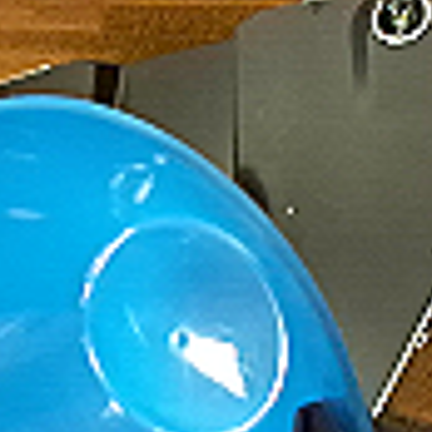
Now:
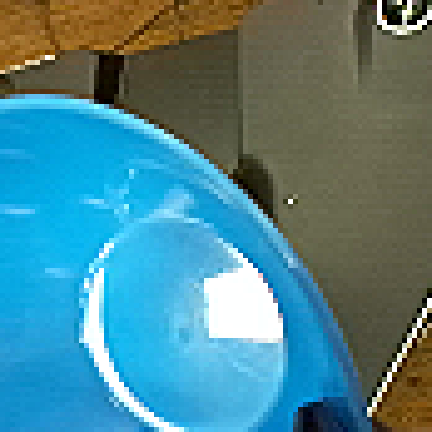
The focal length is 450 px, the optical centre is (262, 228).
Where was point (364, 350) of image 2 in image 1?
hidden
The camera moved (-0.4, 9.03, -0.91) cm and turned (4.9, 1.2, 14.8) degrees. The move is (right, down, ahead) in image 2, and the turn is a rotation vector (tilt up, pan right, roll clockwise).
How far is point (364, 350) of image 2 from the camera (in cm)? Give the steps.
Same point in image 1: hidden, so can't triangulate
Depth by eye ≈ 37.1 cm
